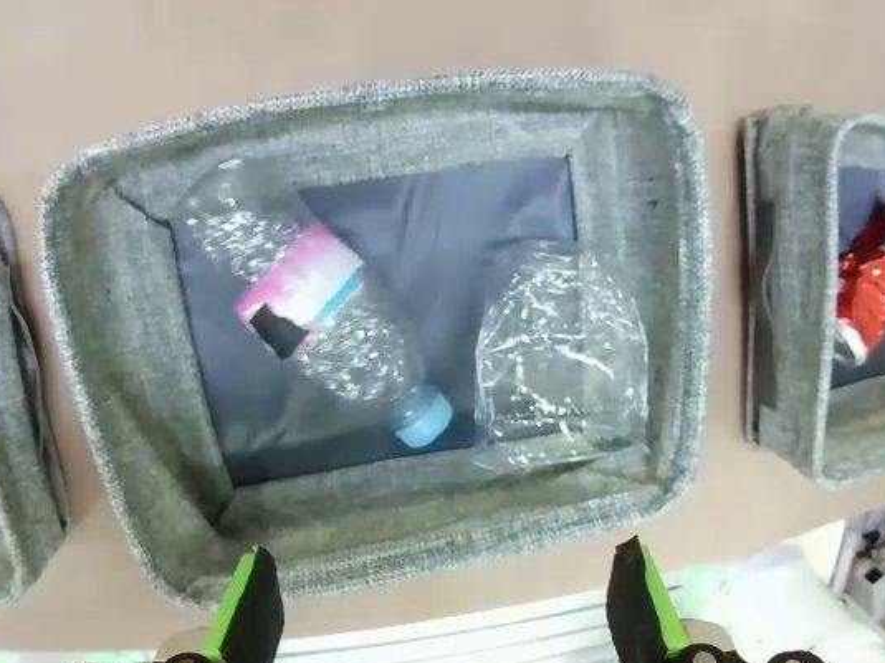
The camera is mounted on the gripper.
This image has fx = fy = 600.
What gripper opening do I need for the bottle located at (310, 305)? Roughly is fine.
6 cm.
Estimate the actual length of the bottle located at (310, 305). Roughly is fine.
18 cm.
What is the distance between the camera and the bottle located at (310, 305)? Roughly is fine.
26 cm.
